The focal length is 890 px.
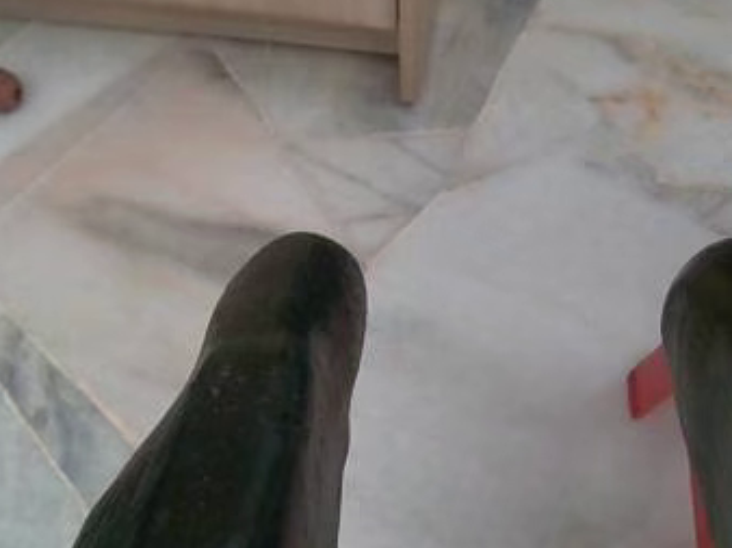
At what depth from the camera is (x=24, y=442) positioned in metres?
0.661

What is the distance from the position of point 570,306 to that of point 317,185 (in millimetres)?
243

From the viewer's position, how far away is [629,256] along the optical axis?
721mm

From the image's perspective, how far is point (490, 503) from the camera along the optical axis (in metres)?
0.618

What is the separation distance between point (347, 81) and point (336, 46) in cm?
3.7

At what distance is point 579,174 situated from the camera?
76.8cm

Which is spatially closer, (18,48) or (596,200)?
(596,200)

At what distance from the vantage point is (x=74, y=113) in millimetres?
822

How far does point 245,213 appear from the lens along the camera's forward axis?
0.758m

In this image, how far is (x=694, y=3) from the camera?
2.874 feet

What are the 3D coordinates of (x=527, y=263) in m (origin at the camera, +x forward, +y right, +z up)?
(0.721, 0.134, 0.009)

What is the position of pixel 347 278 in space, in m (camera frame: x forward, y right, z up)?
(0.103, -0.002, 0.000)

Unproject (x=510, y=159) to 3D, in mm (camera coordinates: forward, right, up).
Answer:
(779, 129, 103)

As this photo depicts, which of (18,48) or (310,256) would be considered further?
(18,48)

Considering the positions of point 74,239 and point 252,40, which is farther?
point 252,40

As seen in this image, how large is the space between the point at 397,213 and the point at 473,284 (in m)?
0.094

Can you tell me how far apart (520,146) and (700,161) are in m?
0.165

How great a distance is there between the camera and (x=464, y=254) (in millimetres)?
728

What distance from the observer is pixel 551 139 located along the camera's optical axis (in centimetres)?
78.9

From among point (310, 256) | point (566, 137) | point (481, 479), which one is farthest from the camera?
point (566, 137)

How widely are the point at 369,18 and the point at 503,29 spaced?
191mm

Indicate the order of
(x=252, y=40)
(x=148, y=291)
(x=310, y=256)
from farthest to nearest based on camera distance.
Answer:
(x=252, y=40), (x=148, y=291), (x=310, y=256)

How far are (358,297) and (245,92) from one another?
2.471 feet
